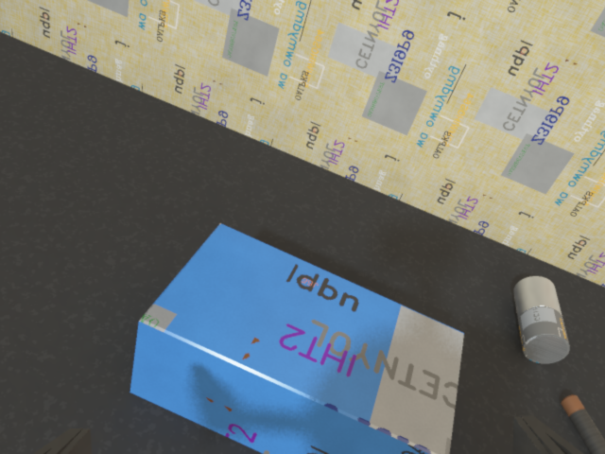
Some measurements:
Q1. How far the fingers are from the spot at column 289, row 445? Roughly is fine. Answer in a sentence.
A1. The distance separating the spot at column 289, row 445 from the fingertips is 9 centimetres.

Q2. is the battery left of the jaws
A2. no

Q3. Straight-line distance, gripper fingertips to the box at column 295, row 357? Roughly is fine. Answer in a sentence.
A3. Right now, the box is 8 centimetres from the gripper tips.

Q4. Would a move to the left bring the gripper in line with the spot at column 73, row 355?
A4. yes

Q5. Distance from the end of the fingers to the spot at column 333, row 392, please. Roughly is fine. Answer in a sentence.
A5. Right now, the spot at column 333, row 392 is 7 centimetres from the gripper tips.

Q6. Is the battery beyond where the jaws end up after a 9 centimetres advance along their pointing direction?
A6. yes

